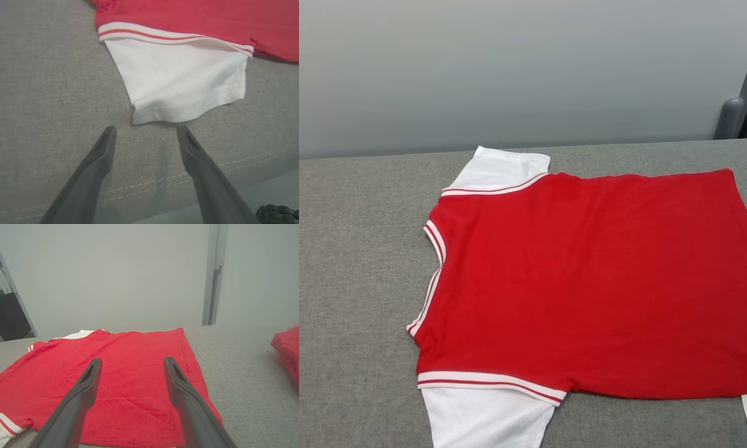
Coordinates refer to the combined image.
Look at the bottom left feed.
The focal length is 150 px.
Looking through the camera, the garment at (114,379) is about 27 cm away.
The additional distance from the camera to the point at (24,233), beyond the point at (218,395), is 41 cm.
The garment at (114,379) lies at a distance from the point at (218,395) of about 17 cm.
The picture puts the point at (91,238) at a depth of 65 cm.
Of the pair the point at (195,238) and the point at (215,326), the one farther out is the point at (195,238).
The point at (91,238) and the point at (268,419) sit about 79 cm from each other.
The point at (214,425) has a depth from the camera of 6 cm.
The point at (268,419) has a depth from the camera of 20 cm.
